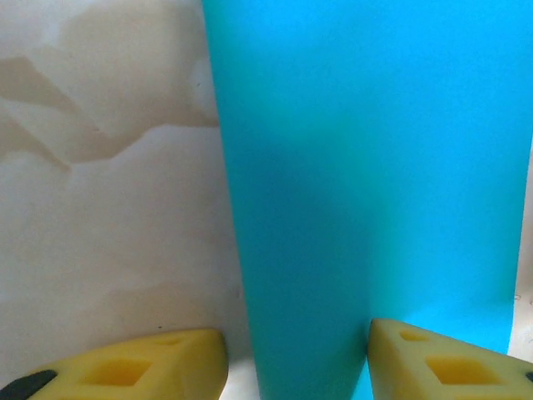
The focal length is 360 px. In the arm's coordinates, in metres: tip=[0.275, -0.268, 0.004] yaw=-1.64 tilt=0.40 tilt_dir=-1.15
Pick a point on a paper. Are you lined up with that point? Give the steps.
Paper: pixel (383, 164)
Spot straight below the gripper: (289, 335)
Error right in the image ≈ 0.020 m
Error up in the image ≈ 0.045 m
Image right, in the arm's axes = (cos(yaw), sin(yaw)) = (cos(-1.64), sin(-1.64)) = (-0.069, -0.998)
Image up, in the arm's axes = (-sin(yaw), cos(yaw)) = (0.998, -0.069)
Move = error right × image right + error up × image up = 0.020 × (-0.069, -0.998) + 0.045 × (0.998, -0.069) = (0.044, -0.023) m
New position = tip + move = (0.275, -0.268) + (0.044, -0.023) = (0.319, -0.291) m
Distance to move = √(0.044² + (-0.023)²) = 0.050 m
Lined up (within 0.02 m)? 0.050 ≥ 0.02, so no
